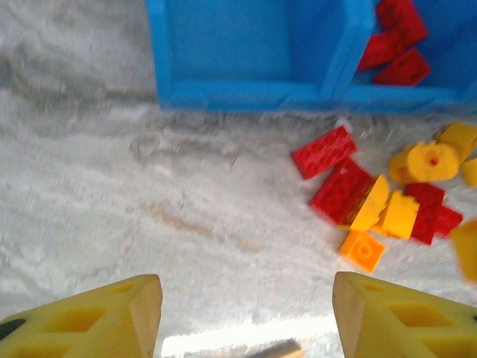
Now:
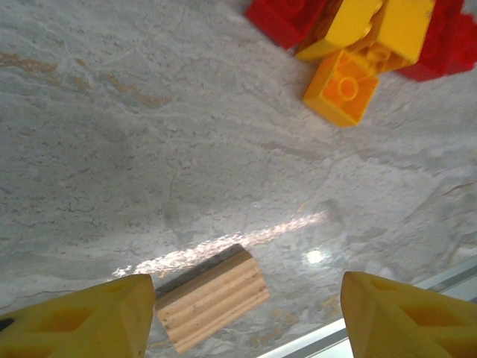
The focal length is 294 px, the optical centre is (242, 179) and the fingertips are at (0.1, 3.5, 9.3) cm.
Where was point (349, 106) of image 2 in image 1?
[366, 262]
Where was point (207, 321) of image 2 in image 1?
out of view
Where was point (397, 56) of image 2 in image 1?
[396, 235]
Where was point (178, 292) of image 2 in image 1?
out of view
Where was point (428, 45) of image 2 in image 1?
[419, 227]
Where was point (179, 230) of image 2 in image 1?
[259, 324]
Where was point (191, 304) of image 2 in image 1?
out of view
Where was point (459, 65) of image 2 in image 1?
[445, 236]
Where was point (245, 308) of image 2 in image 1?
out of view
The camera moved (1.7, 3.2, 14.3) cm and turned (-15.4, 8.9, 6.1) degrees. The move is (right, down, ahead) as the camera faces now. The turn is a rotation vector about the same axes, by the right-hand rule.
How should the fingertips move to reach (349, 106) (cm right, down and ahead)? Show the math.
In image 1: (366, 262)
Lens distortion: small
Without the rotation = (366, 262) rotated by (15.4, -8.9, -6.1) degrees = (315, 169)
Parallax in y = 169 - 106 = 63 px
Pixels from centre = 169 - 179 = -10 px
Depth = (focal length * move down - pixels from centre * move ahead) / parallax = (294 * 3.2 - (-10) * 14.3) / 63 = (940.8 - (-143)) / 63 = 1083.8 / 63 = 17.2 cm
Right of the camera = (x - centre x) * depth / focal length = (349 - 242) * 17.2 / 294 = 6.3 cm
Down from the camera = (y - centre y) * depth / focal length = (106 - 179) * 17.2 / 294 = -4.3 cm
Offset = (right, down, depth) - fingertips = (6.3, -4.3, 17.2) - (0.1, 3.5, 9.3) = (6.2, -7.8, 7.9) cm
Between the fingers? no
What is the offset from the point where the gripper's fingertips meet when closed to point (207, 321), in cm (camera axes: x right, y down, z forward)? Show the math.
In image 1: out of view, so can't triangulate
Estimated depth: about 16.1 cm
Right of the camera = (x - centre x) * depth / focal length = (207 - 242) * 16.1 / 294 = -1.9 cm
Down from the camera = (y - centre y) * depth / focal length = (321 - 179) * 16.1 / 294 = 7.8 cm
Offset = (right, down, depth) - fingertips = (-1.9, 7.8, 16.1) - (0.1, 3.5, 9.3) = (-2.0, 4.3, 6.8) cm
Between the fingers? no
